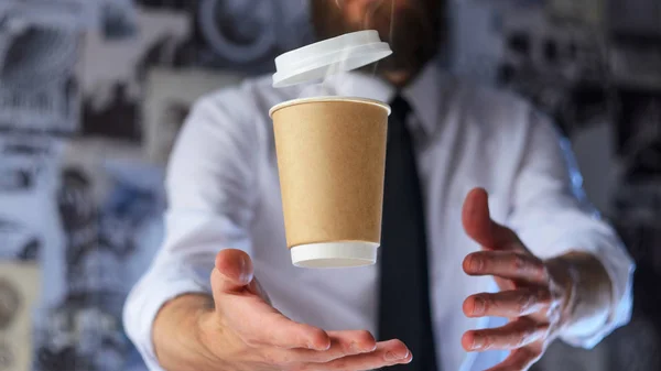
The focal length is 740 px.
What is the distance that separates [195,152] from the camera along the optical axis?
126 centimetres

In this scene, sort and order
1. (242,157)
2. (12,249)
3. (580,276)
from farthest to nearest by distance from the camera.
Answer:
(12,249), (242,157), (580,276)

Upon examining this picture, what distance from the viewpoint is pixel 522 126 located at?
4.73ft

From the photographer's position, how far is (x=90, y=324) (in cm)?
151

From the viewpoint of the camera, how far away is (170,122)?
162 cm

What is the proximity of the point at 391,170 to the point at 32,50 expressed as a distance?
2.70 feet

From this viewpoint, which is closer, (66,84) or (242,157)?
(242,157)

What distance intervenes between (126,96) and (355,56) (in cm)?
107

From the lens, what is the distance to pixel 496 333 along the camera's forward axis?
0.82m

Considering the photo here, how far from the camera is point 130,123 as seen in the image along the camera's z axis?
1599mm

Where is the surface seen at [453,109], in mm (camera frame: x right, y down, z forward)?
(239, -148, 1440)

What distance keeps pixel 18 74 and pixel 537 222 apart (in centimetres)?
108

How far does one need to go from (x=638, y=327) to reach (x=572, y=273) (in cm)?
101

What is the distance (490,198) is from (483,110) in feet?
0.78

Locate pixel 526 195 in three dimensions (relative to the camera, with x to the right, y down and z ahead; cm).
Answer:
(35, 2, 133)

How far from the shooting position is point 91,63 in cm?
158

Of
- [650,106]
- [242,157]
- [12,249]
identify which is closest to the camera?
[242,157]

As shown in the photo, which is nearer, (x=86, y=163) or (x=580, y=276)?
(x=580, y=276)

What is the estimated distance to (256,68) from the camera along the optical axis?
1.70 metres

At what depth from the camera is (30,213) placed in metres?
1.51

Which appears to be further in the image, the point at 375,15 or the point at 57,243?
the point at 57,243

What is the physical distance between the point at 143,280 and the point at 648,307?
1395mm

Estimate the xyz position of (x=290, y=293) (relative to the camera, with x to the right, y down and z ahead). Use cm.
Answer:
(-6, 17, 114)
